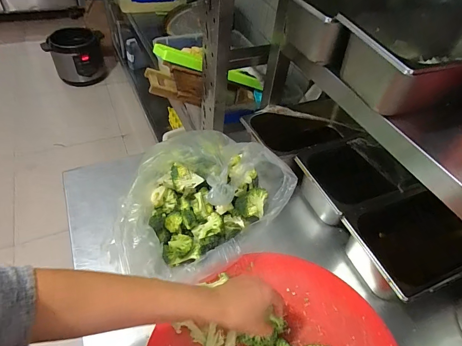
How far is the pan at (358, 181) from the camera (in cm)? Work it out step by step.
Edges: (304, 197), (392, 157)
Real size: about 21.8 cm
Size in the image = sqrt((392 - 304)^2 + (197 - 157)^2) = 97 px
Focal length: about 310 px
Distance = focal length * real size / size in the image = 310 * 21.8 / 97 = 69.7 cm
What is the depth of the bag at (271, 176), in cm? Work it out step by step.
Edges: (122, 203), (287, 203)
Real size: about 32.8 cm
Size in the image = 287 - 122 = 165 px
Distance = focal length * real size / size in the image = 310 * 32.8 / 165 = 61.6 cm
